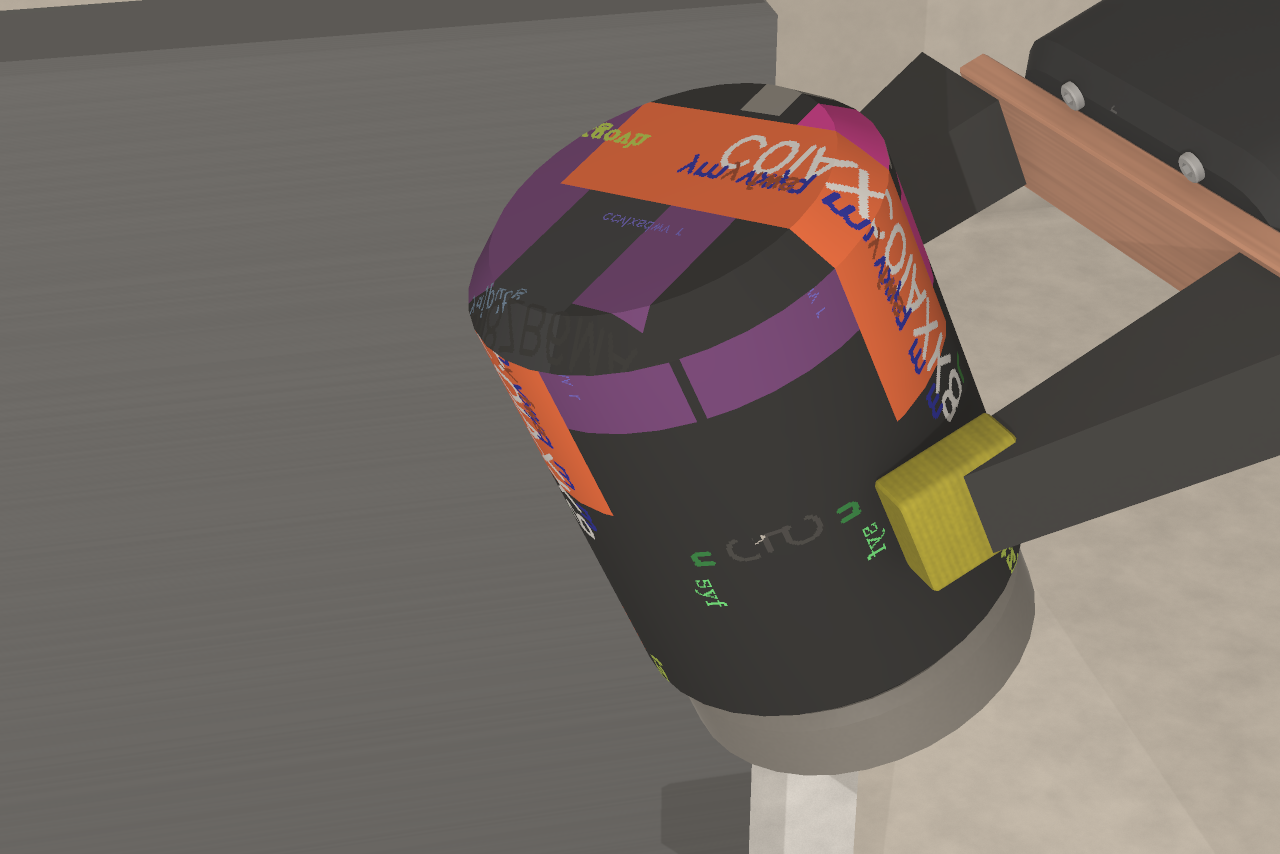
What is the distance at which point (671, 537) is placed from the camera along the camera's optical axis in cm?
34.5

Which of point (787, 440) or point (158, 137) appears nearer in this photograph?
point (787, 440)

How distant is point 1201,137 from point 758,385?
88mm

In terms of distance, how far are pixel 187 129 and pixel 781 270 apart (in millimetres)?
587

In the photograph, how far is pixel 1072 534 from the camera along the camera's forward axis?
2.541 metres

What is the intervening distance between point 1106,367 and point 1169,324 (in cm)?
1.2

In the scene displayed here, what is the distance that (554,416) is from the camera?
0.338m

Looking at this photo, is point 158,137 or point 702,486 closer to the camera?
point 702,486

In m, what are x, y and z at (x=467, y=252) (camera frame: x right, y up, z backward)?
(-0.069, 0.070, -0.922)

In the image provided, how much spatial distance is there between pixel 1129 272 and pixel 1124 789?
43.68 inches

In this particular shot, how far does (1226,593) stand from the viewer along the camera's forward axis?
2442 millimetres

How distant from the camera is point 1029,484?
0.338 meters

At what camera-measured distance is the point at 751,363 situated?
32.3cm

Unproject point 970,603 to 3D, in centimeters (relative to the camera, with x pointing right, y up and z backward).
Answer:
(5.2, -2.8, -36.3)

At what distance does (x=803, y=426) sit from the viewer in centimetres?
33.1

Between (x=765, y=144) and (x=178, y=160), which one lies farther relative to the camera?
(x=178, y=160)

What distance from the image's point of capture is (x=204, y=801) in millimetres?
1026

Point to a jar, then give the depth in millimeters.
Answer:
(752, 417), 328 millimeters
